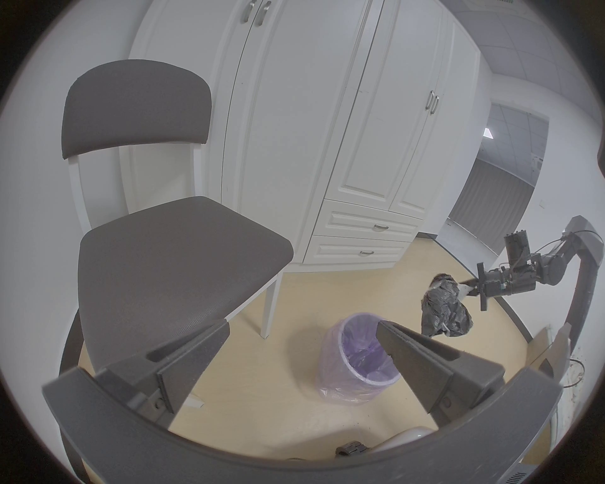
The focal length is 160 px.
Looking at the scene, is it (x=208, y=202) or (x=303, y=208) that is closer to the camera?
(x=208, y=202)

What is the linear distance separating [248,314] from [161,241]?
488 millimetres

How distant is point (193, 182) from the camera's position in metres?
0.428

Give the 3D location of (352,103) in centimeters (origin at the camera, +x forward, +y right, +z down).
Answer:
(45.5, 17.7, -49.5)

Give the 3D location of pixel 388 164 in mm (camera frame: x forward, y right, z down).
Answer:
(642, 388, -355)

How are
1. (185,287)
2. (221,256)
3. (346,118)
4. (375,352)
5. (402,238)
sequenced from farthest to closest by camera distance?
(402,238) > (346,118) > (375,352) > (221,256) > (185,287)

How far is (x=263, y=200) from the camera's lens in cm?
60.3

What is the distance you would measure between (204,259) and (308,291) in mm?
647

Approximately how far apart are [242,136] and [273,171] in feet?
0.529

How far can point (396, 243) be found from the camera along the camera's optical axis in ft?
3.276

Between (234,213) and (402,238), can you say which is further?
(402,238)

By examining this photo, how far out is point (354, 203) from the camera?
2.365ft

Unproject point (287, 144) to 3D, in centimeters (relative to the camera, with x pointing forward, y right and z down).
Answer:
(50.1, -4.9, -33.5)

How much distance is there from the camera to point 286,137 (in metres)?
0.486

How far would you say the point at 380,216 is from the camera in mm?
815

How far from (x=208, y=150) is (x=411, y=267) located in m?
1.622

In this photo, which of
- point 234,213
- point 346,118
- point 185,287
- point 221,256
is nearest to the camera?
point 185,287

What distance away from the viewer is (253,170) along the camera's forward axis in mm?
524

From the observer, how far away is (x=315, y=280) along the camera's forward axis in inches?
35.49

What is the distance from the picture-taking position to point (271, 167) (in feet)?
1.756

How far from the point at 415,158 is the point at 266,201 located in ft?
2.461

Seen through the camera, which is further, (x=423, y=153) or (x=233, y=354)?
(x=423, y=153)

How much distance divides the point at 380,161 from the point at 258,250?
0.649 m
